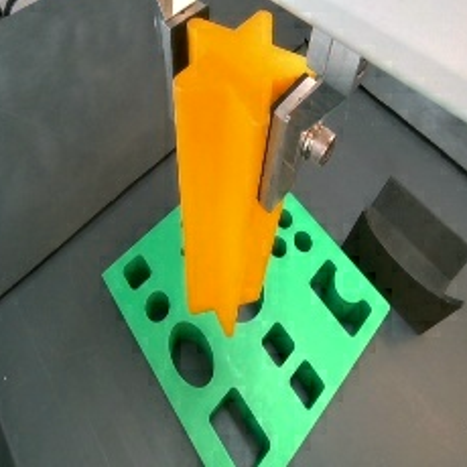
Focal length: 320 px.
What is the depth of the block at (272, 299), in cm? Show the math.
Real size ≈ 22.9 cm
Edges: (166, 393), (336, 245)
Size in pixels = √((336 − 166)² + (393 − 245)²) = 225 px
Depth = focal length × real size / size in pixels = 320 × 22.9 / 225 = 32.6 cm
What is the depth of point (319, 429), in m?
0.343
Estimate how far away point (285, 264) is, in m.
0.367
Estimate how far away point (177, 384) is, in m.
0.311
